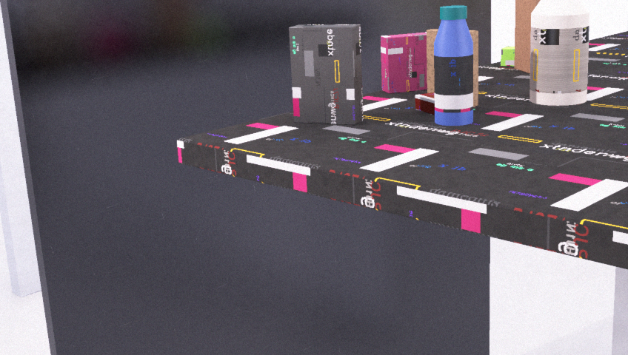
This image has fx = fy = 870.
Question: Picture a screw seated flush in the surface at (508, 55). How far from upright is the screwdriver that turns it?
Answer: 90 degrees.

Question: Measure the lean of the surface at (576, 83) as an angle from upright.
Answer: 0 degrees.

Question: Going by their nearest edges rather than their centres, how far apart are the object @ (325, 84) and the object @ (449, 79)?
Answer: 85 millimeters.

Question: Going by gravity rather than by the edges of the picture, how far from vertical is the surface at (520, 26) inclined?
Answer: 0 degrees.

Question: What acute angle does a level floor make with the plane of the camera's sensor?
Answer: 74 degrees.

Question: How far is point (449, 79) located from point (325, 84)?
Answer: 144 millimeters.

